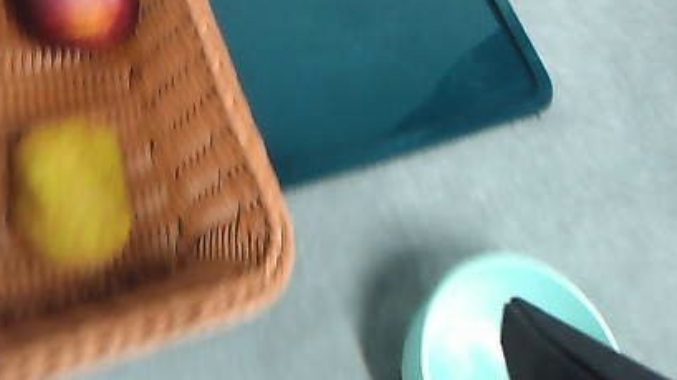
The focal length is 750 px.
How far is it from the fingertips to the teal-green bowl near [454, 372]?
=> About 0.336m
